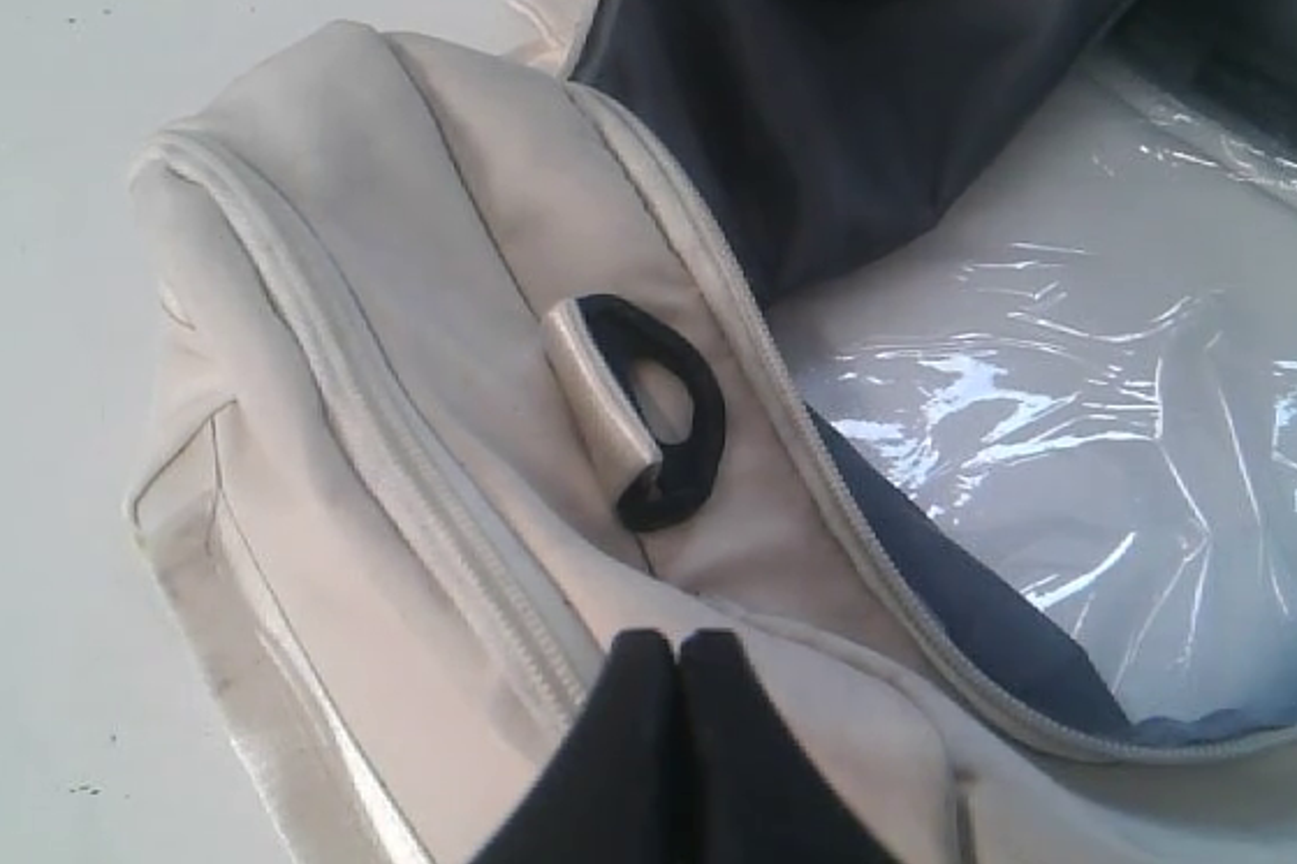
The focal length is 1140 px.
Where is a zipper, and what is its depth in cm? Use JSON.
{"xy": [443, 517], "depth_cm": 17.6}
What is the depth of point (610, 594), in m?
0.174
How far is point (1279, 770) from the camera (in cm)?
19.3
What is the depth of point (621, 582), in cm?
17.6
